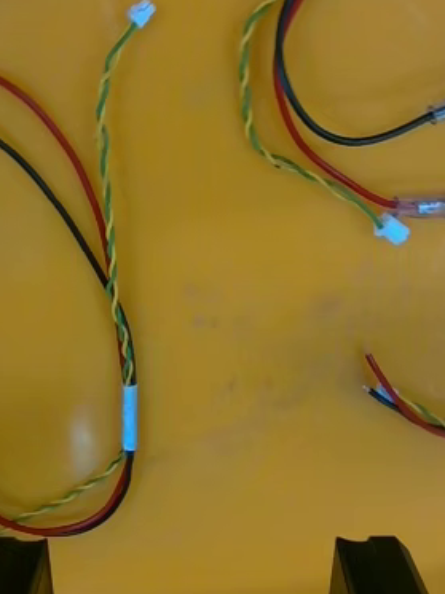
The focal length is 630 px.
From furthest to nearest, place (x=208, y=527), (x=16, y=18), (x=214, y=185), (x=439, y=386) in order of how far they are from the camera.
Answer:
(x=208, y=527), (x=439, y=386), (x=214, y=185), (x=16, y=18)

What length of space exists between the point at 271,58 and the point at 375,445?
0.407ft

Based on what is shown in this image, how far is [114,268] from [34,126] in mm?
42

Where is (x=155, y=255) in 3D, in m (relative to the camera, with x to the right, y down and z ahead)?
(-0.018, -0.012, 0.173)

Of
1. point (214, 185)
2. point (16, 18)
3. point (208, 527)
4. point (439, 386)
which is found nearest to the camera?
point (16, 18)

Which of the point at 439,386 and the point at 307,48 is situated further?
the point at 439,386

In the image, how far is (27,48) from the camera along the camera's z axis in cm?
14.6

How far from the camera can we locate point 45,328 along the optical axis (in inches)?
7.22

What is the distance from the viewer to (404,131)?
15.1cm

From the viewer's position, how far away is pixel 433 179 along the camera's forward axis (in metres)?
0.163

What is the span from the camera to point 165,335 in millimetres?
185

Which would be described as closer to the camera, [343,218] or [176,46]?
[176,46]

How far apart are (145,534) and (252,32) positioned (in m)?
0.168

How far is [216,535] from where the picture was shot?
224 millimetres

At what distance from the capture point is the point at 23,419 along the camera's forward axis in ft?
0.652

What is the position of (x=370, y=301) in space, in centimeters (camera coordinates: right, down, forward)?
(4.2, 0.1, 18.0)

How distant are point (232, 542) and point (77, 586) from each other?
0.061 m

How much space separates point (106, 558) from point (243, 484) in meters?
0.059

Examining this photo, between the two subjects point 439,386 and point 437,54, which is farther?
point 439,386

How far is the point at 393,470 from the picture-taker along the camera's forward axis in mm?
210

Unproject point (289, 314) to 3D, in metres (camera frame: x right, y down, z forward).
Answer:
(0.019, 0.005, 0.182)

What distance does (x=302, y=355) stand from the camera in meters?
0.188

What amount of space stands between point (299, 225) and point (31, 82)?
7.8cm
